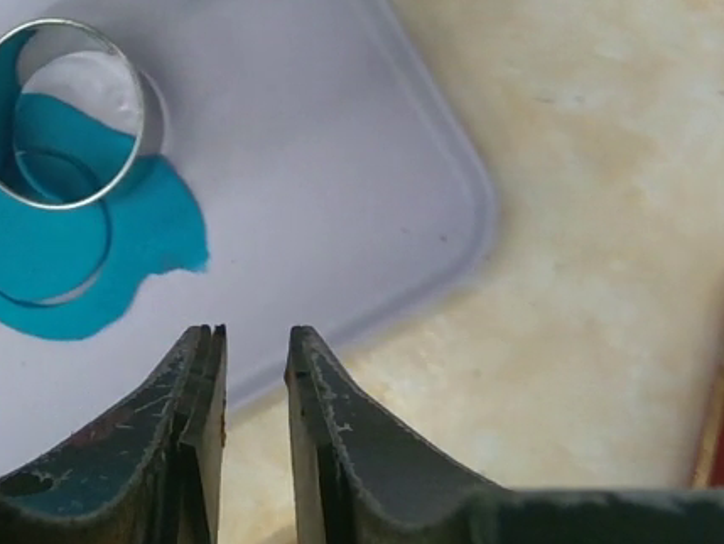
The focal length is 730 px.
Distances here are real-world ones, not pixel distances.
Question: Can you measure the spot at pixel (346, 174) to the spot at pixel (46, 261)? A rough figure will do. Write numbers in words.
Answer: five inches

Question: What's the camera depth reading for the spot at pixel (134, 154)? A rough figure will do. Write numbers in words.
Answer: eleven inches

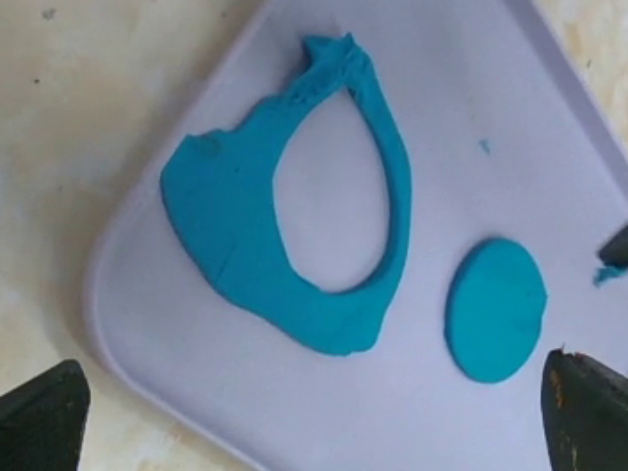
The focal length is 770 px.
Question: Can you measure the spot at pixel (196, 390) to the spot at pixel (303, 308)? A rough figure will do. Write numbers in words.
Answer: two inches

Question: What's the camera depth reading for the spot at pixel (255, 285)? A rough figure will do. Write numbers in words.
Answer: ten inches

